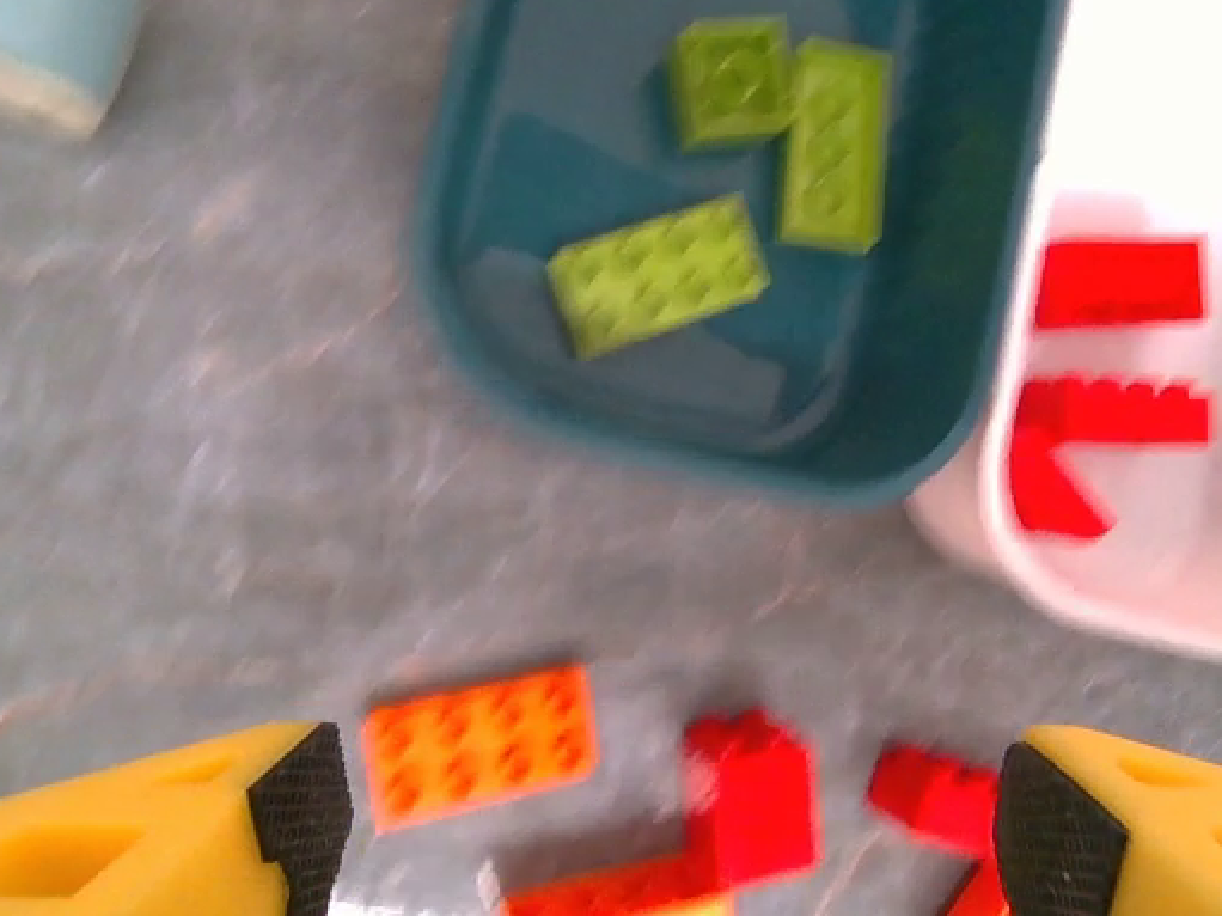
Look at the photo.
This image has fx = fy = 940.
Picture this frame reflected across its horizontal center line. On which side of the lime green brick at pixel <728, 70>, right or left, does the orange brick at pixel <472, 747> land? left
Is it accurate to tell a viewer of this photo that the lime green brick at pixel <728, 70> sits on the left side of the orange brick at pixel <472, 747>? no
